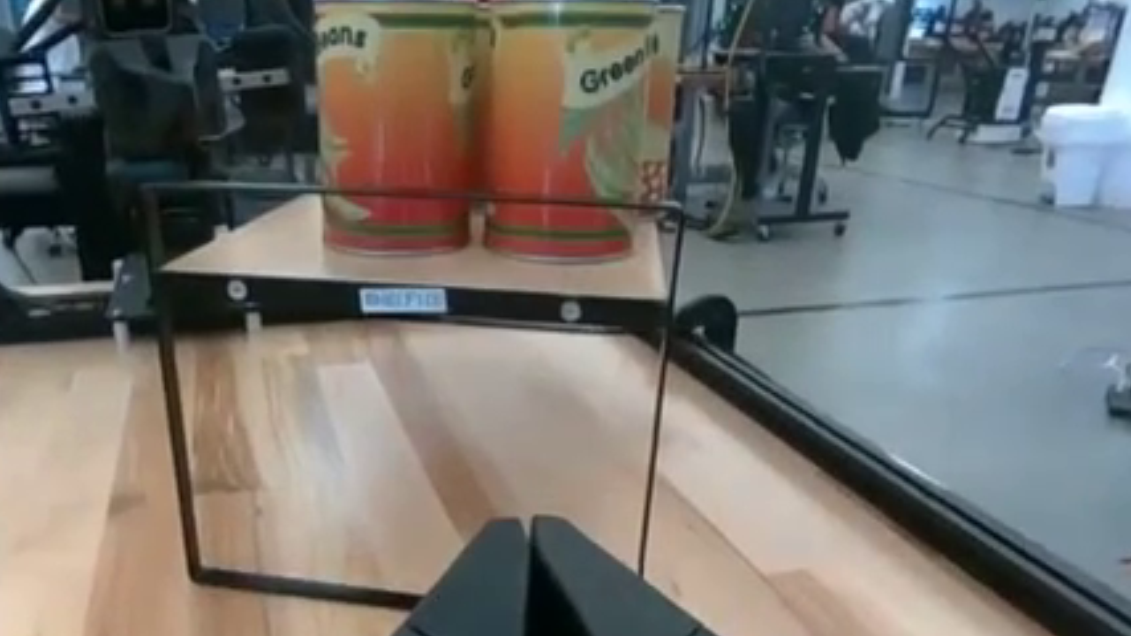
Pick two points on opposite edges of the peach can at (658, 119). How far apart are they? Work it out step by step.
Actual size ~ 7.6 cm
Edge pixels: (651, 200), (668, 7)
Size in the image = sqrt((668 - 651)**2 + (200 - 7)**2) = 194 px
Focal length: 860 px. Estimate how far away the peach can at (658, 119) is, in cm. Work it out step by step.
Distance = focal length * actual size / size in the image = 860 * 7.6 / 194 = 33.7 cm
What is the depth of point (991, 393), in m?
2.776
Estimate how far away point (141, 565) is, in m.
0.411
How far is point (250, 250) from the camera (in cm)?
36.2
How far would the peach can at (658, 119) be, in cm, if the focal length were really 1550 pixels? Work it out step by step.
Distance = focal length * actual size / size in the image = 1550 * 7.6 / 194 = 60.7 cm
